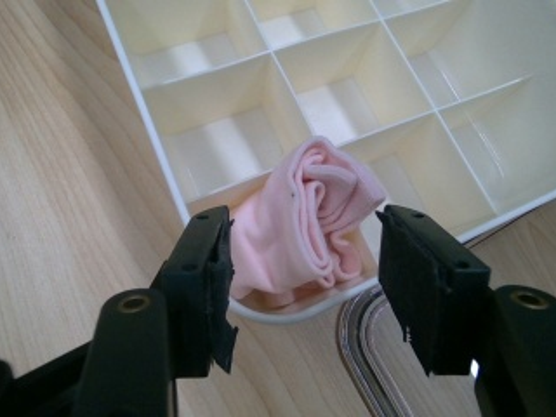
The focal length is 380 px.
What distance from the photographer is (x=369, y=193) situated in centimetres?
15.1

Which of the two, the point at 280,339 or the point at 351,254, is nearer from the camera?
the point at 351,254

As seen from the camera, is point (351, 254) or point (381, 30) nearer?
point (351, 254)

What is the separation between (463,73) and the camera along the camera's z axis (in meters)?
0.239

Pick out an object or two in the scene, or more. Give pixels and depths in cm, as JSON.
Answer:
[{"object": "rolled pink cloth", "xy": [315, 209], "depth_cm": 15.2}, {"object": "white divided tray", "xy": [122, 59], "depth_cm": 14.0}]

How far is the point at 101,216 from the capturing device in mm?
199

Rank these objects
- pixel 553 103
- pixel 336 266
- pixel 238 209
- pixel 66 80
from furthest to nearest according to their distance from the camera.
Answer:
pixel 66 80
pixel 553 103
pixel 238 209
pixel 336 266

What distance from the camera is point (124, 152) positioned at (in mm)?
211

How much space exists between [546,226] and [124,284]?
0.245 meters

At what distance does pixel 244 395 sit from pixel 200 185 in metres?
0.110

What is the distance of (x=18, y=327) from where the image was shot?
0.179m

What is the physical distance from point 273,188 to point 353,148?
53 millimetres

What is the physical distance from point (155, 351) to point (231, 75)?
156mm

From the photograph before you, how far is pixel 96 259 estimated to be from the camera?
0.193 metres

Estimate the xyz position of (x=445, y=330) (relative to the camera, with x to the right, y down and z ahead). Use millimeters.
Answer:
(32, 23, 72)

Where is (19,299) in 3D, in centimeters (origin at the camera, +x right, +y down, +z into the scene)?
(-12.7, 4.5, 18.3)

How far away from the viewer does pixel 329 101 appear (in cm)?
23.4

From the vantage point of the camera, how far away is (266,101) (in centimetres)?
21.6
